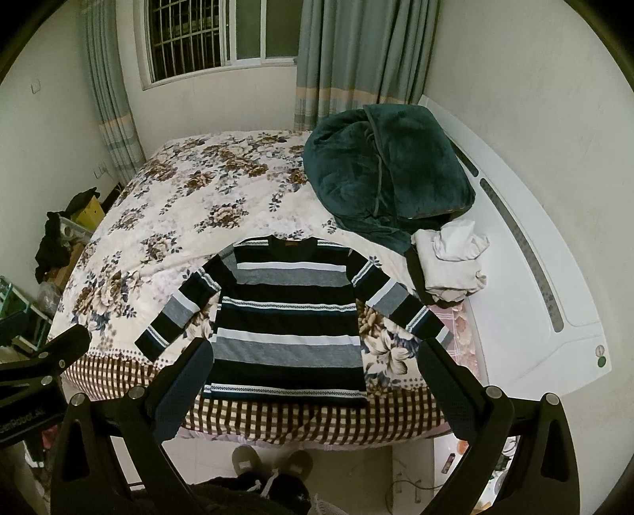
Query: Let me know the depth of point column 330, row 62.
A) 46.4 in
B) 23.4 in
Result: A
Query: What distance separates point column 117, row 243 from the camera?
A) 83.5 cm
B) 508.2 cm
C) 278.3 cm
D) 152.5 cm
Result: A
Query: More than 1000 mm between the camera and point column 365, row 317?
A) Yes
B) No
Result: B
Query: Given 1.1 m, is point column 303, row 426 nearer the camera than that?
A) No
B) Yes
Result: B
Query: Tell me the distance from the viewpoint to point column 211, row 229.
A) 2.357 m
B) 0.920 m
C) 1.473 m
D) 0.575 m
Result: B
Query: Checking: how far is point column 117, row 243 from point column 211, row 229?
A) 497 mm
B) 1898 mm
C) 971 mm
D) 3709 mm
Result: A
